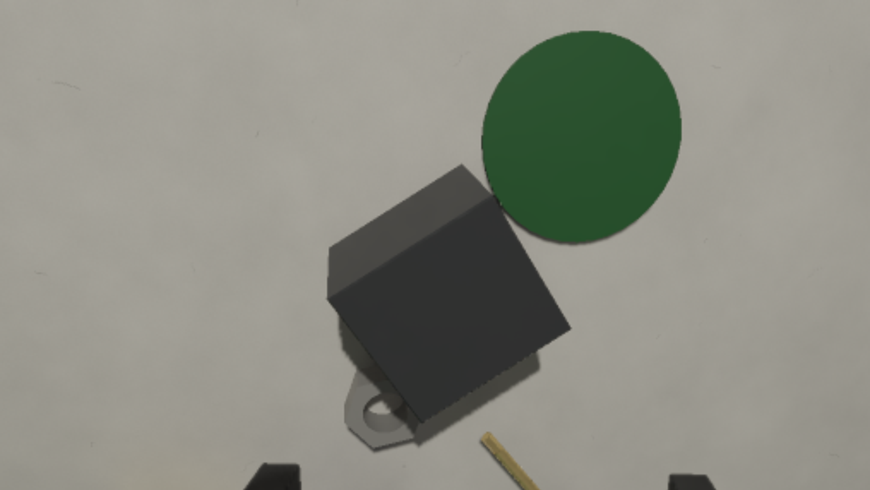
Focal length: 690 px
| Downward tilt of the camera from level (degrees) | 72° |
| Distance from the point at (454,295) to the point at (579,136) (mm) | 100 mm |
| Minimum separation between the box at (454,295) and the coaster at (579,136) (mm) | 5 mm |
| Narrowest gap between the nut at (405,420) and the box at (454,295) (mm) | 6 mm |
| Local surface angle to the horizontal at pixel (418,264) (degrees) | 0° |
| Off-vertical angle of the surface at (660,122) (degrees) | 90° |
